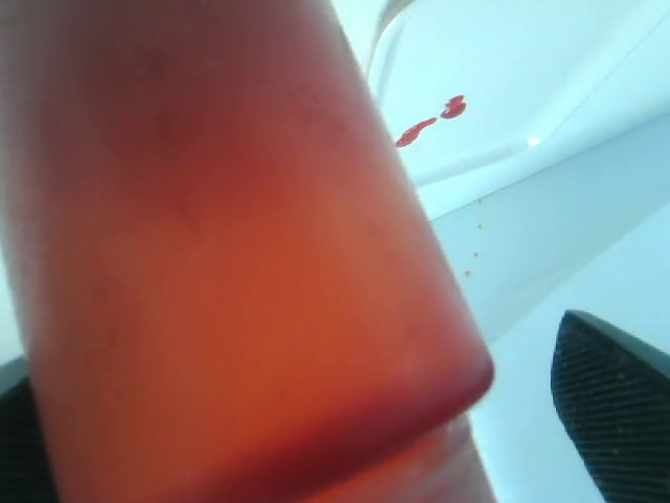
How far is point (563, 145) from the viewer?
0.571 m

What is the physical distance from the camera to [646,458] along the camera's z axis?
87 mm

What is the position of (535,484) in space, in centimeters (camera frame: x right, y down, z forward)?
(20.6, 25.9, 53.2)

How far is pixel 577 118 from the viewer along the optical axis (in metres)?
0.497

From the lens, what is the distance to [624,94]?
478mm

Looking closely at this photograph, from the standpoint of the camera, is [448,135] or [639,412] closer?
[639,412]

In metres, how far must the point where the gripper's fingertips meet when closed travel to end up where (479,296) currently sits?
0.576

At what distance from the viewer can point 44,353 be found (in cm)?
7.8

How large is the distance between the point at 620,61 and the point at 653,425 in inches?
15.20

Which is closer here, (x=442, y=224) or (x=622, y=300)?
(x=622, y=300)

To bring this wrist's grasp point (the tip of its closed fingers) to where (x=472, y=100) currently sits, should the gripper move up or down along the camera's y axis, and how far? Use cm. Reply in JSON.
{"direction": "up", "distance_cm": 12.4}

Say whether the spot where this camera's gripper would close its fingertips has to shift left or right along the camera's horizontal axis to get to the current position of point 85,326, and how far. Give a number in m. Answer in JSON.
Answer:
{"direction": "left", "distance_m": 0.036}

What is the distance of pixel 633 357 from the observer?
3.66 inches

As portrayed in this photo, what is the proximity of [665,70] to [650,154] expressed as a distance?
17.1cm

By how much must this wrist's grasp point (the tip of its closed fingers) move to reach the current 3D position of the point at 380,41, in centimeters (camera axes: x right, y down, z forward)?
(2.1, -12.4, 12.8)

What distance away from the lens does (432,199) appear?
0.603 metres

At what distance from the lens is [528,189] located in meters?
0.663

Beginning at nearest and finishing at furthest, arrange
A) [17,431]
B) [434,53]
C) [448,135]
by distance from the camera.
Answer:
[17,431]
[434,53]
[448,135]

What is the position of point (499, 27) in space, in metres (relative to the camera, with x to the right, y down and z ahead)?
(0.089, -0.109, 0.279)

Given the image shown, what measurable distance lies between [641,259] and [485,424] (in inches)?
9.32

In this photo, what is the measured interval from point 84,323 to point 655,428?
9.0cm

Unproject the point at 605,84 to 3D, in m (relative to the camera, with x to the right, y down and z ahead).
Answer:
(0.227, -0.122, 0.435)

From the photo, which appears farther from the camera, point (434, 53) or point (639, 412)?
point (434, 53)

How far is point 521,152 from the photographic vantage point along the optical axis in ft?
1.659

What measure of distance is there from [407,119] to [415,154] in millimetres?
76

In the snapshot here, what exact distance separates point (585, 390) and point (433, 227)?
60.0 cm

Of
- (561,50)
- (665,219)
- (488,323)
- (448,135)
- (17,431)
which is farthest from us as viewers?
(488,323)
